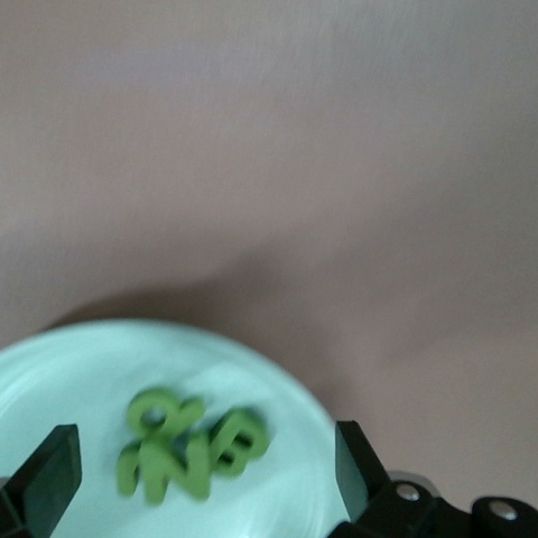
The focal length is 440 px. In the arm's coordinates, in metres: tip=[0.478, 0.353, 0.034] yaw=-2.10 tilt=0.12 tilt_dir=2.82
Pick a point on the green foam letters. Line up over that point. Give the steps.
Green foam letters: at (192, 450)
Where the gripper would land: (210, 387)
Offset right in the image ≈ -0.009 m
Offset up in the image ≈ -0.025 m
Image right, in the arm's axes = (cos(yaw), sin(yaw)) = (cos(-2.10), sin(-2.10)) = (-0.505, -0.863)
Image up, in the arm's axes = (-sin(yaw), cos(yaw)) = (0.863, -0.505)
Move = offset right × image right + offset up × image up = -0.009 × (-0.505, -0.863) + (-0.025) × (0.863, -0.505) = (-0.017, 0.020) m
Goal = tip + move = (0.478, 0.353) + (-0.017, 0.020) = (0.461, 0.373) m
Distance to move = √((-0.017)² + 0.020²) = 0.026 m
Lined up already (within 0.02 m)? 0.026 ≥ 0.02, so no
